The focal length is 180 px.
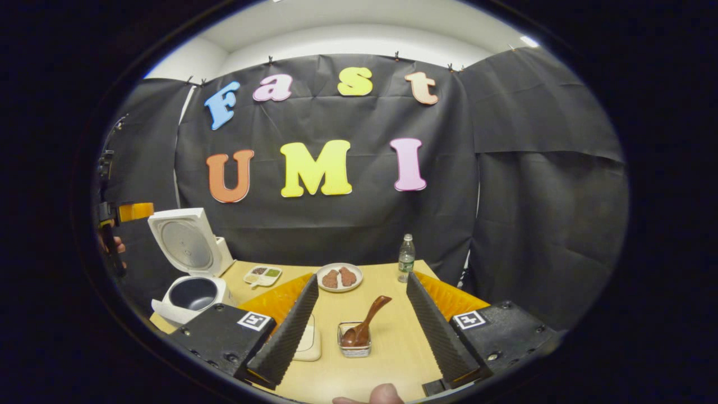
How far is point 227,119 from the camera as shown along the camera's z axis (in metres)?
0.72

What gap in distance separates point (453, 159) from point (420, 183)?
0.29 metres

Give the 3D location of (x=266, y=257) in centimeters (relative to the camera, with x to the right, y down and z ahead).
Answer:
(-53.0, 32.8, 88.0)

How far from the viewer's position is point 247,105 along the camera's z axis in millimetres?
740

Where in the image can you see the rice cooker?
[190,275]

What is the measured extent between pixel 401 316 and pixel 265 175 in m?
0.94

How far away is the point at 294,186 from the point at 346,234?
0.39 m

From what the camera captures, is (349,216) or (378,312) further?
(349,216)

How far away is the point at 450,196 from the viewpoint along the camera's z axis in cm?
96.9

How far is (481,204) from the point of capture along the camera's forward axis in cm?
94.8

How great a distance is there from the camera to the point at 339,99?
83.6 cm

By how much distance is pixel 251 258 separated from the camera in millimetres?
865

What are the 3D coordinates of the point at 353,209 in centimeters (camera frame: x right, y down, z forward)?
(-3.5, 2.1, 91.4)

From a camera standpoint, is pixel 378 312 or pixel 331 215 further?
pixel 331 215

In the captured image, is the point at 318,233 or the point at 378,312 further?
the point at 318,233

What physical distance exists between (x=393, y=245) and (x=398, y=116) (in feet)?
2.72

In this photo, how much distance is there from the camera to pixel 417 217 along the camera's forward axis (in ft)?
3.16

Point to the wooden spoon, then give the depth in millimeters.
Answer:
(362,328), 336 millimeters

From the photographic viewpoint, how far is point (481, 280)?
88.3 cm
